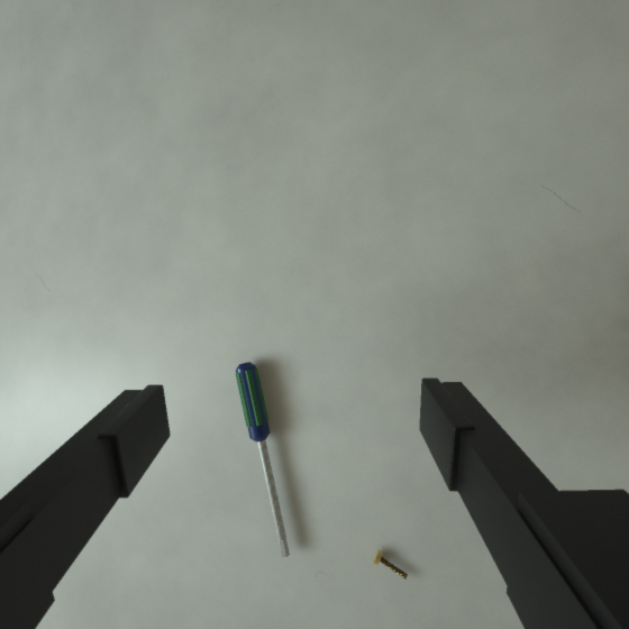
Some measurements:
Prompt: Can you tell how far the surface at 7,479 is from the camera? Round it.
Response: about 29 cm

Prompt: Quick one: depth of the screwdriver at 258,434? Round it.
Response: about 22 cm

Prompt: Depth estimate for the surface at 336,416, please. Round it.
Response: about 22 cm

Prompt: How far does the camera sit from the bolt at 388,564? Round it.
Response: about 20 cm

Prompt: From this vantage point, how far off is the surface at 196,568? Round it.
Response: about 24 cm

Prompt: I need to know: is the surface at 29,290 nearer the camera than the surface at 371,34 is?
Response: no

